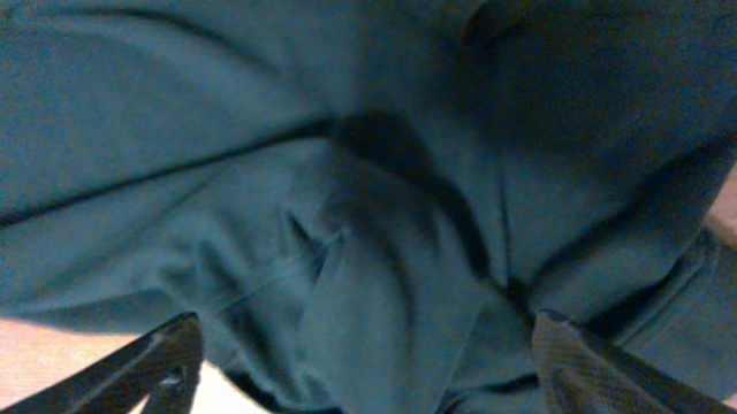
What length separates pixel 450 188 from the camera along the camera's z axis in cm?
20.0

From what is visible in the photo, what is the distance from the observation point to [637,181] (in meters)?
0.178

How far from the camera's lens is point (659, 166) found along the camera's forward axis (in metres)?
0.176

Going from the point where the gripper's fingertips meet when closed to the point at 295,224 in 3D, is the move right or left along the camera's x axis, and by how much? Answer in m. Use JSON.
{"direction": "left", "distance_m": 0.038}

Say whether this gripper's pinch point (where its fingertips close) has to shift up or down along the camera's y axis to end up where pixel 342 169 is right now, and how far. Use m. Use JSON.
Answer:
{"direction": "up", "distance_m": 0.054}

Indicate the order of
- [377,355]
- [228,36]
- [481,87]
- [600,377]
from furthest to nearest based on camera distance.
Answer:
[228,36]
[481,87]
[377,355]
[600,377]

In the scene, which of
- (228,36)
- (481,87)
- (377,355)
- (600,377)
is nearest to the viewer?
(600,377)

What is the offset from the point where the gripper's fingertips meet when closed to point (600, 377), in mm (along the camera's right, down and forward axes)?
(44, -3, -27)

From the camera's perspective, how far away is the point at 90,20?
25.3cm

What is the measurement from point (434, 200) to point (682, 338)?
5.28 inches

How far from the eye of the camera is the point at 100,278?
0.826ft

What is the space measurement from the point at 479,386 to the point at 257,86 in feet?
0.689

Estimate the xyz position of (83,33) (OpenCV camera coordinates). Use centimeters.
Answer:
(-19.4, -11.8, 25.5)

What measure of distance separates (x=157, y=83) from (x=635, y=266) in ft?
0.961

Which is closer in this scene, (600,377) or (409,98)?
(600,377)

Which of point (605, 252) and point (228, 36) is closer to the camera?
point (605, 252)

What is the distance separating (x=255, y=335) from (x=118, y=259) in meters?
0.116

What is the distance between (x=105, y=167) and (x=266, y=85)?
5.19 inches

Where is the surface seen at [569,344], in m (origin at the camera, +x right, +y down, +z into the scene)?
(0.043, 0.029, 0.078)

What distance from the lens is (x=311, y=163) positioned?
210 mm

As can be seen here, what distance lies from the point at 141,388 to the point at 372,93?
0.176 meters

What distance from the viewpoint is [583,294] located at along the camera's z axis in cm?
18.3

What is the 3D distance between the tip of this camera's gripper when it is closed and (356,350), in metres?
0.081

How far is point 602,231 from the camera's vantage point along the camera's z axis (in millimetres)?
180

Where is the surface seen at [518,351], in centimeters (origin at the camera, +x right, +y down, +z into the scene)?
(7.6, 7.2, 18.4)

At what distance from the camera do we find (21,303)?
267 millimetres

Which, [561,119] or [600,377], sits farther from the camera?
[561,119]
